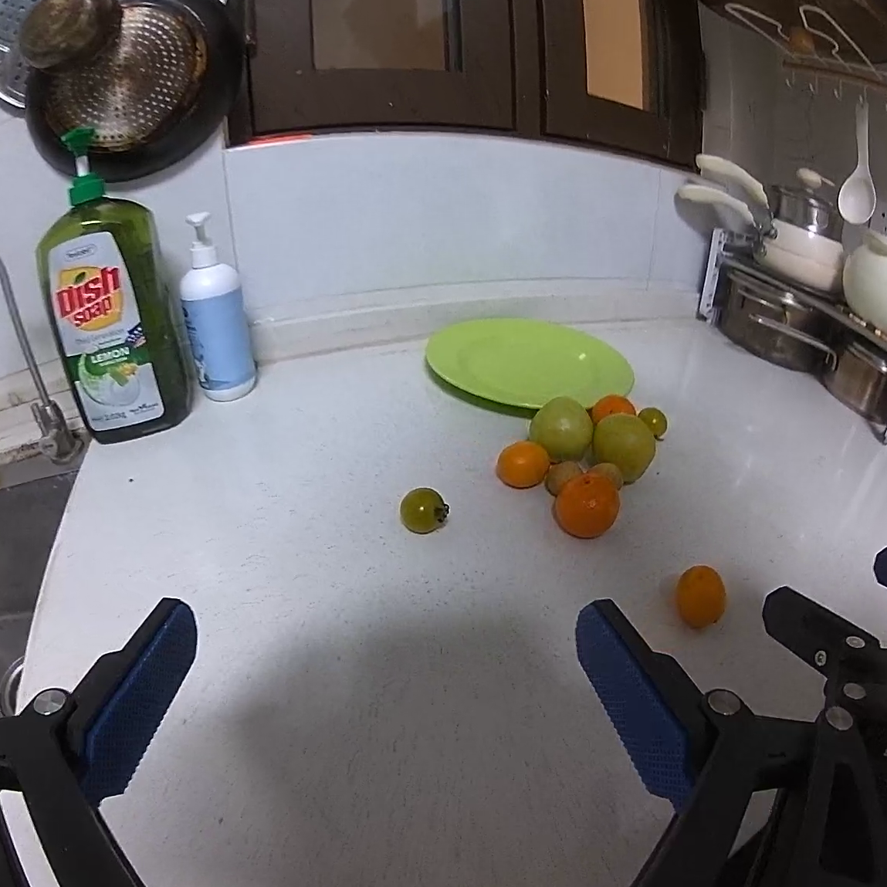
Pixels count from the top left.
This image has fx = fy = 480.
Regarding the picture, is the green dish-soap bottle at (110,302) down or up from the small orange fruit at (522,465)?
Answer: up
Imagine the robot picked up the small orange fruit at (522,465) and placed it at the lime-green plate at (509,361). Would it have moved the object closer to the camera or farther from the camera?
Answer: farther
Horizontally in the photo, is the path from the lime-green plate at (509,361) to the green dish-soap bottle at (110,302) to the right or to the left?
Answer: left
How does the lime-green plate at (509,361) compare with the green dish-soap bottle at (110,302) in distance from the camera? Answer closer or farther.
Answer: farther
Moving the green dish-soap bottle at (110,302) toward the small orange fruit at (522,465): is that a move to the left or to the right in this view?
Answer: right
